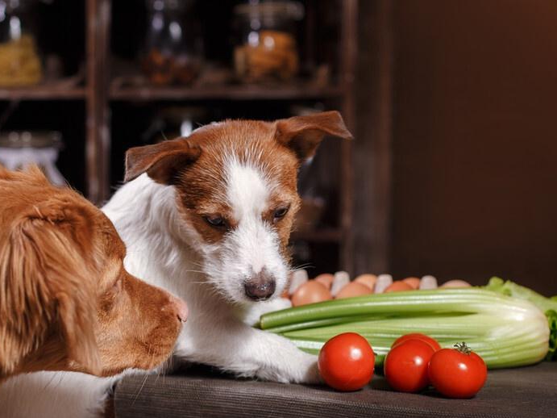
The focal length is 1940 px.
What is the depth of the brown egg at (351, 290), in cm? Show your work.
Edges: (335, 295), (372, 291)
True size ≈ 4.1 cm
Apparent size = √((372 − 335)² + (295 − 291)²) = 37 px
Depth = focal length × true size / apparent size = 1940 × 4.1 / 37 = 215.0 cm
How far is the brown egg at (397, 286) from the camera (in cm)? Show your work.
Edges: (383, 290), (416, 287)
True size ≈ 3.5 cm
Apparent size = √((416 − 383)² + (290 − 287)²) = 33 px
Depth = focal length × true size / apparent size = 1940 × 3.5 / 33 = 205.8 cm
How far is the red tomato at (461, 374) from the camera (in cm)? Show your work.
Edges: (427, 371), (487, 371)
True size ≈ 5.7 cm
Apparent size = 487 − 427 = 60 px
Depth = focal length × true size / apparent size = 1940 × 5.7 / 60 = 184.3 cm
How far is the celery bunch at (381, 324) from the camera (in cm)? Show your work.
Edges: (259, 321), (549, 330)
True size ≈ 29.4 cm
Apparent size = √((549 − 259)² + (330 − 321)²) = 290 px
Depth = focal length × true size / apparent size = 1940 × 29.4 / 290 = 196.7 cm
